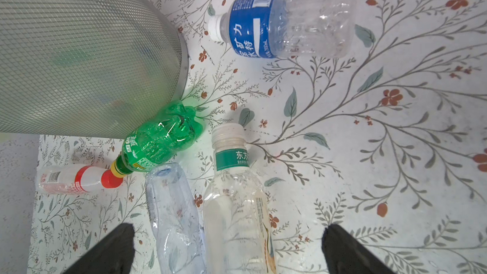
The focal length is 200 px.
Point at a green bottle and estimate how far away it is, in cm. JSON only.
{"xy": [170, 132], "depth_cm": 25.9}
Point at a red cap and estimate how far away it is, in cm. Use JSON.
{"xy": [110, 180], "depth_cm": 34.6}
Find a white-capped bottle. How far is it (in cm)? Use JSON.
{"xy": [286, 24], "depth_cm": 18.8}
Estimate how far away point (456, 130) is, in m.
0.160
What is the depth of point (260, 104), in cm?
25.2
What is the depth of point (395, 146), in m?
0.177
